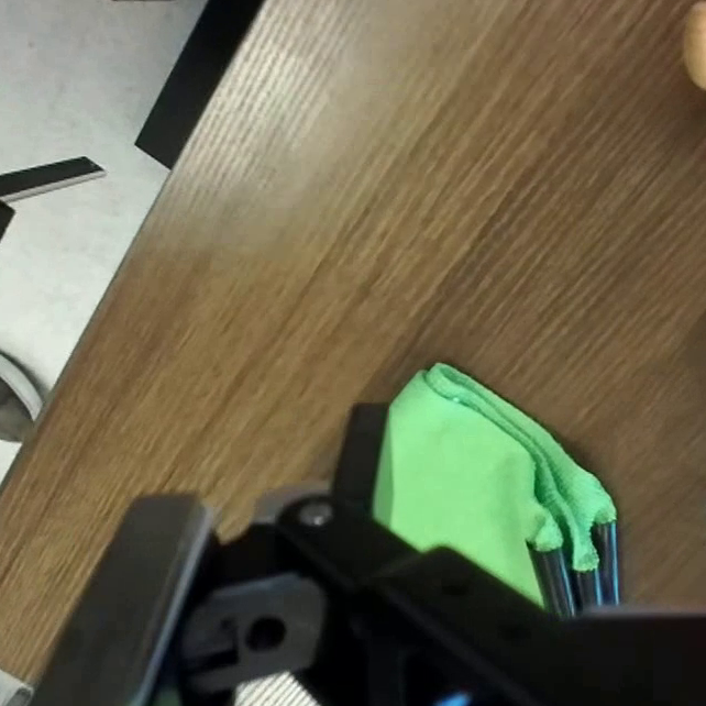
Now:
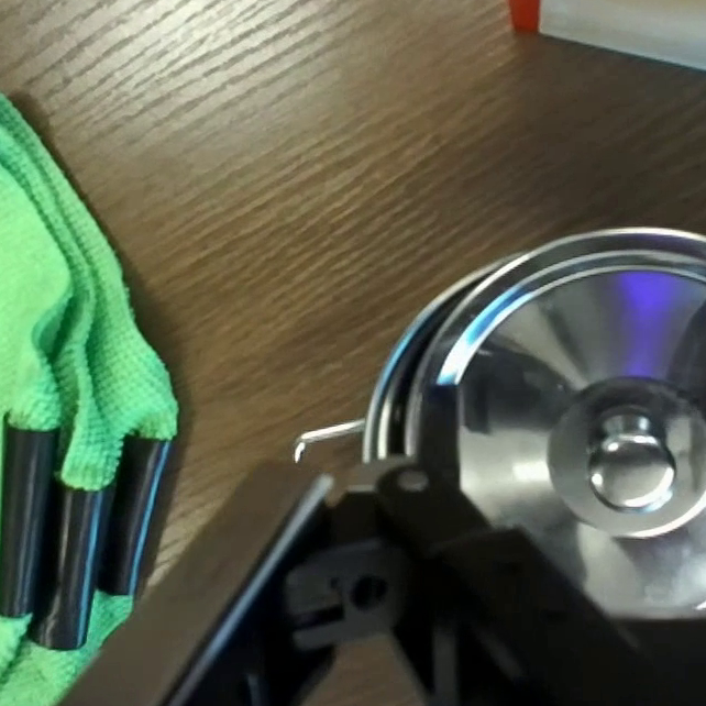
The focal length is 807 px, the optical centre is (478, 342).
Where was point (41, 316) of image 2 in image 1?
[525, 482]
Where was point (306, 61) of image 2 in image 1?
[620, 270]
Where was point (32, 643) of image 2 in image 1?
hidden
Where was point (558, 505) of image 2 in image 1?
out of view
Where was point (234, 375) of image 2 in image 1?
[636, 466]
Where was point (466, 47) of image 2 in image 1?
out of view
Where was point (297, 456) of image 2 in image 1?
[694, 499]
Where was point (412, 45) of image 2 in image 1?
[685, 234]
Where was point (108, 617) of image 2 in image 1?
hidden
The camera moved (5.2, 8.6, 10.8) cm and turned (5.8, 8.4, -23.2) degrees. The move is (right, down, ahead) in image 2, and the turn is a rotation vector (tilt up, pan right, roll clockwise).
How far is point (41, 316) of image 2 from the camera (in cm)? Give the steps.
Same point in image 1: (525, 482)
Lens distortion: small
With the camera's turn undone = (525, 482) rotated by (-5.8, -8.4, 23.2) degrees = (332, 551)
Disparity in x = 332 - 41 = 291 px
Pixels from centre = 332 - 478 = -146 px
Depth = (focal length · move right - pixels from centre · move ahead) / disparity = (807 · 5.2 - (-146) · 10.8) / 291 = (4196.4 - (-1576.8)) / 291 = 5773.2 / 291 = 19.8 cm
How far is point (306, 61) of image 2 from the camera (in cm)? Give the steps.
Same point in image 1: (620, 270)
Lens distortion: small
With the camera's turn undone = (620, 270) rotated by (-5.8, -8.4, 23.2) degrees = (504, 388)
Disparity in y = 388 - 61 = 327 px
Pixels from centre = 388 - 342 = 46 px
Depth = (focal length · move down - pixels from centre · move ahead) / disparity = (807 · 8.6 - 46 · 10.8) / 327 = (6940.2 - 496.8) / 327 = 6443.4 / 327 = 19.7 cm
